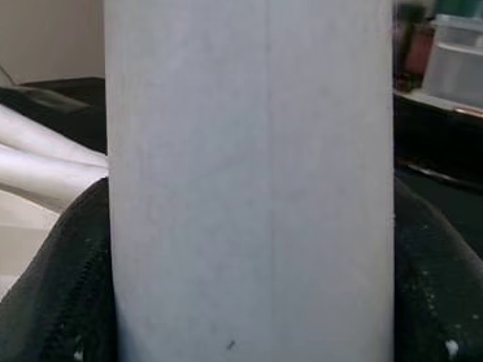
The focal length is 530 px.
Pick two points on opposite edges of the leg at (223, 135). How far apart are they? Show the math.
Actual span ≈ 3.6 cm
Edges: (109, 137), (391, 134)
Span in pixels = √((391 − 109)² + (137 − 134)²) = 282 px
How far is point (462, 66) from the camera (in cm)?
90.6
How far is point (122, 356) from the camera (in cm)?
6.8
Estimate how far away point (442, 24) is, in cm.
92.5
